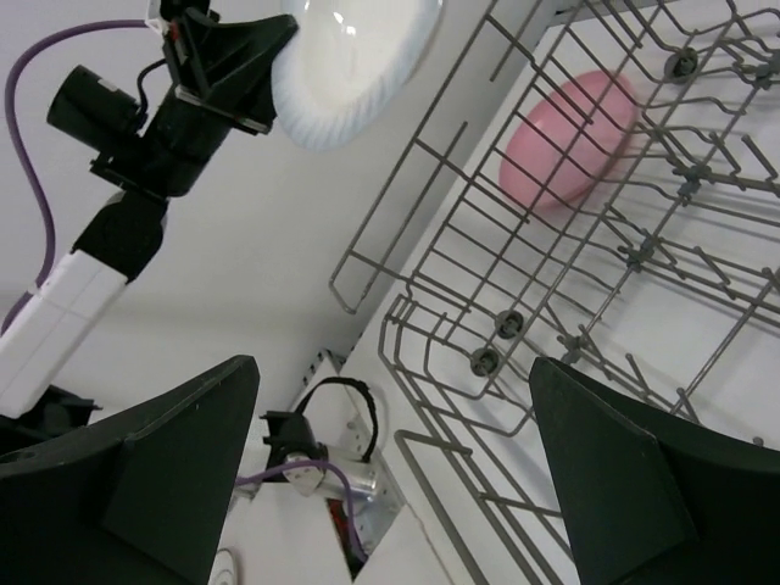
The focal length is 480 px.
tool tip to the pale white plate at (354, 54) along axis = 22.8 centimetres
sideways offset of the pale white plate at (354, 54) from fingertips = Left by 2.3 centimetres
